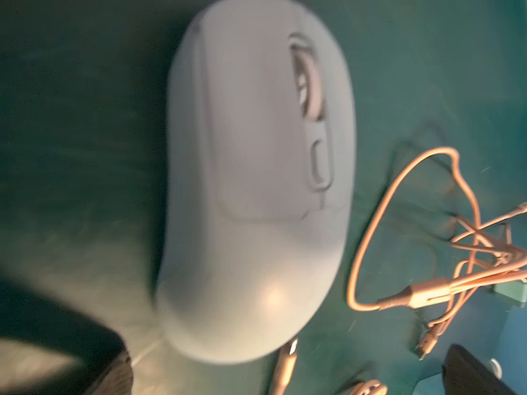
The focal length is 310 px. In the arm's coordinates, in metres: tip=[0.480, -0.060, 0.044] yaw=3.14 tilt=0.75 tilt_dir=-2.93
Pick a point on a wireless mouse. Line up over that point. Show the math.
Wireless mouse: pixel (256, 182)
Going straight down, the gripper lands at: (281, 347)
Error right in the image ≈ -0.005 m
Error up in the image ≈ 0.051 m
Image right, in the arm's axes = (cos(yaw), sin(yaw)) = (cos(3.14), sin(3.14)) = (-1.000, 0.002)
Image up, in the arm's axes = (-sin(yaw), cos(yaw)) = (-0.002, -1.000)
Move = error right × image right + error up × image up = -0.005 × (-1.000, 0.002) + 0.051 × (-0.002, -1.000) = (0.005, -0.051) m
New position = tip + move = (0.480, -0.060) + (0.005, -0.051) = (0.485, -0.111) m
Distance to move = √(0.005² + (-0.051)²) = 0.051 m
Lined up already (within 0.02 m)? 0.051 ≥ 0.02, so no
